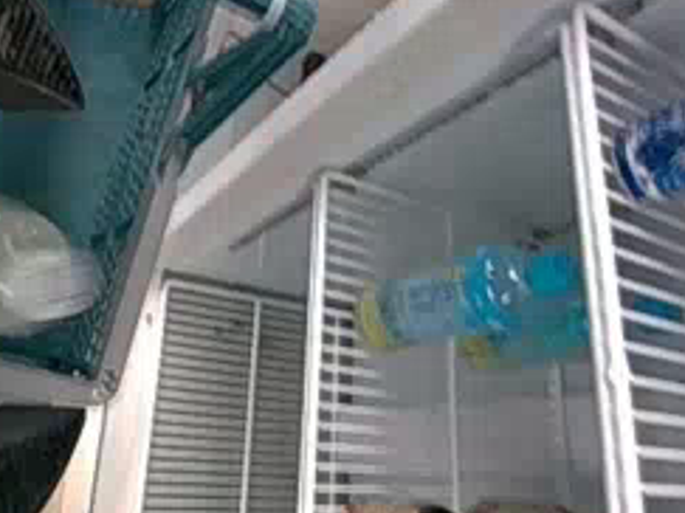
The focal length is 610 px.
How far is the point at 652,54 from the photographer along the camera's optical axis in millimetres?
414

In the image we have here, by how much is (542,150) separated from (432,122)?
110 mm

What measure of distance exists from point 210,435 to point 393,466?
428 millimetres

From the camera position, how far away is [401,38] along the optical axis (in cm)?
43.1

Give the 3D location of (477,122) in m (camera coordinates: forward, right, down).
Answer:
(0.521, 0.111, -0.112)

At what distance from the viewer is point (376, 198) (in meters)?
0.644

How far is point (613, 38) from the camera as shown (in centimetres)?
39.8

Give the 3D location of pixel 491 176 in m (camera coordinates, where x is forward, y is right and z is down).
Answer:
(0.617, 0.145, -0.079)

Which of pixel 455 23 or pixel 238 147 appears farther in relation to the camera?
pixel 238 147

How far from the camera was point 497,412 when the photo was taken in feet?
2.280

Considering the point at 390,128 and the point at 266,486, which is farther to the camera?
the point at 266,486

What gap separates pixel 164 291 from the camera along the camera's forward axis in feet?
3.160

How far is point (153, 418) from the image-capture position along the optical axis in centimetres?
90.5

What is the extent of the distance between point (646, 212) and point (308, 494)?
330mm

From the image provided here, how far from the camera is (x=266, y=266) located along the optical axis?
0.923 m

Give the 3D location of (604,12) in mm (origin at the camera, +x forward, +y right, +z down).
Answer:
(395, 163, -153)

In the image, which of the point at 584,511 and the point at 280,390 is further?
the point at 280,390

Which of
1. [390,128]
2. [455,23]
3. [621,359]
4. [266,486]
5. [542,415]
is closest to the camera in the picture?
[621,359]

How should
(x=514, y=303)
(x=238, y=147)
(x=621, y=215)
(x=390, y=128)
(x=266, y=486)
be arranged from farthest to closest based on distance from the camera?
(x=266, y=486) > (x=238, y=147) > (x=390, y=128) > (x=514, y=303) > (x=621, y=215)

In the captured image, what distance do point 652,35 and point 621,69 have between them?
0.115 ft

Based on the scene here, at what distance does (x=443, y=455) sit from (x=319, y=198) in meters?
0.291

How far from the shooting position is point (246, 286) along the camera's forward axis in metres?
1.031

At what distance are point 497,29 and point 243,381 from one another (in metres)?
0.737
